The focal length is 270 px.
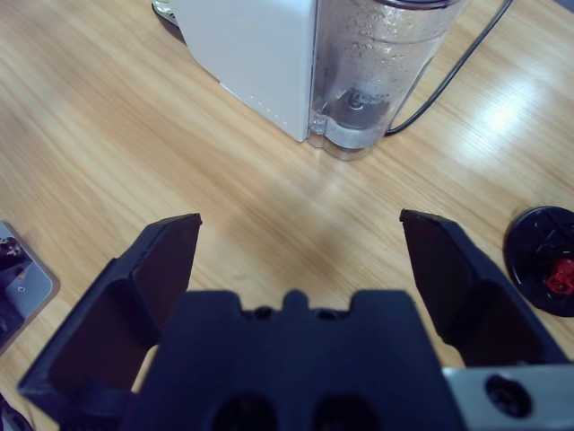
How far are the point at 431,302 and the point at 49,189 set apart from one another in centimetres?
36.6

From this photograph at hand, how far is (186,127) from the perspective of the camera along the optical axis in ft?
0.976

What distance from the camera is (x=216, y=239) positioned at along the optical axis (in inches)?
10.54

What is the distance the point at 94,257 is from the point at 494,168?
16.79 inches

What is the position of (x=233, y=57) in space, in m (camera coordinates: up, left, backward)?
(0.159, 0.057, -0.246)

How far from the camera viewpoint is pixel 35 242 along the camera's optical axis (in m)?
0.265

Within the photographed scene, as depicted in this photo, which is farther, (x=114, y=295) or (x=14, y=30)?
(x=14, y=30)

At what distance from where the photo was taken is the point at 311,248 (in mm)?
266

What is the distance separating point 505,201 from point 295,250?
0.227 metres

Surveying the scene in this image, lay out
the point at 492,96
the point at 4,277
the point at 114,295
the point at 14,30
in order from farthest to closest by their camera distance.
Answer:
the point at 14,30
the point at 492,96
the point at 4,277
the point at 114,295

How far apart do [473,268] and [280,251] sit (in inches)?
7.92

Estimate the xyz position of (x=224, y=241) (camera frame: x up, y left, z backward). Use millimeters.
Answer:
(-13, 70, -267)

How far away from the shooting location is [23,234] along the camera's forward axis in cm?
26.7

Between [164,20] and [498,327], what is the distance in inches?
16.86

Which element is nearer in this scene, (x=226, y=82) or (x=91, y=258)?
(x=91, y=258)

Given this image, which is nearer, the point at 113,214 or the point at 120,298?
the point at 120,298

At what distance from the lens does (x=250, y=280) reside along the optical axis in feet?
0.847

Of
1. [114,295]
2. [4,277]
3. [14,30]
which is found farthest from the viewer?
[14,30]

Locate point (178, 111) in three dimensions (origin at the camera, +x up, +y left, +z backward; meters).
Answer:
(0.133, 0.133, -0.302)

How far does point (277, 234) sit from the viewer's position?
0.884ft

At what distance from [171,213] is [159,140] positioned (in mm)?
87

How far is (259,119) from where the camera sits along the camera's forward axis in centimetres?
30.1

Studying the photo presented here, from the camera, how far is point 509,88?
1.025 feet
